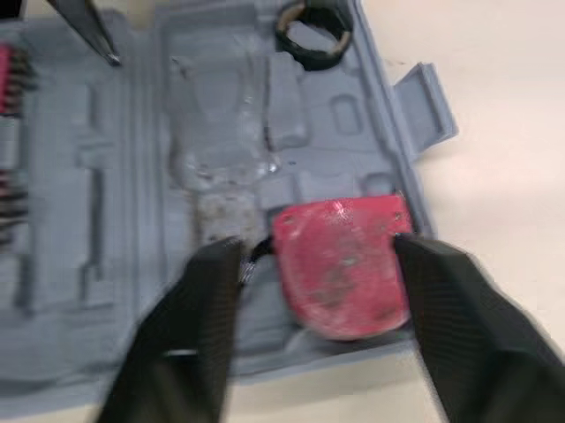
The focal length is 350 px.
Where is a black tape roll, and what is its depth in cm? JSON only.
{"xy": [328, 15], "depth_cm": 20.4}
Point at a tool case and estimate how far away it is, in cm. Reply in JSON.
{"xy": [110, 235], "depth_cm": 16.1}
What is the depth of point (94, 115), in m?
0.187
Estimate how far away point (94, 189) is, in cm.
17.0
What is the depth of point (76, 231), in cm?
16.2
